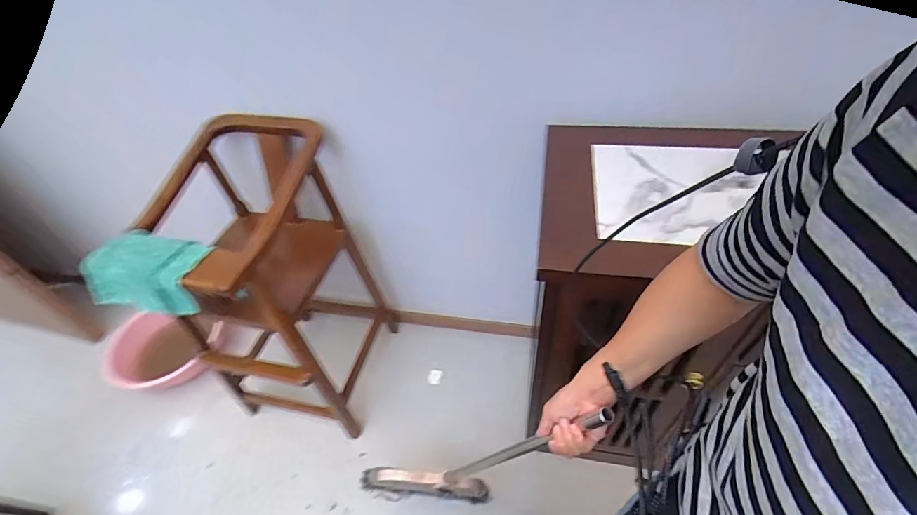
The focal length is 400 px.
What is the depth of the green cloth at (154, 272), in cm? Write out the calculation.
Opposite edges: (79, 270), (213, 247)
True size ≈ 28.0 cm
Size in pixels = √((213 - 79)² + (270 - 247)²) = 136 px
Depth = focal length × true size / size in pixels = 400 × 28.0 / 136 = 82.4 cm
